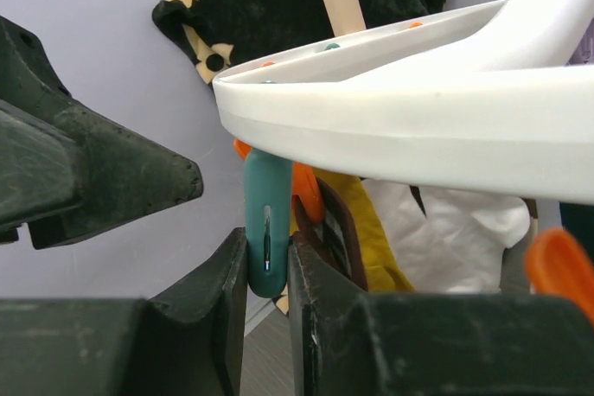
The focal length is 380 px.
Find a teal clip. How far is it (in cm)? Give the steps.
Position in the image: (266, 198)
Edges: (246, 222), (289, 224)
Apparent size = sqrt((289 - 246)**2 + (224 - 222)**2) = 43 px
True size ~ 1.4 cm
Depth = focal length * true size / apparent size = 380 * 1.4 / 43 = 12.4 cm
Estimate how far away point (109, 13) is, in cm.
53.7
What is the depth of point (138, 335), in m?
0.04
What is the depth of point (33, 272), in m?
0.55
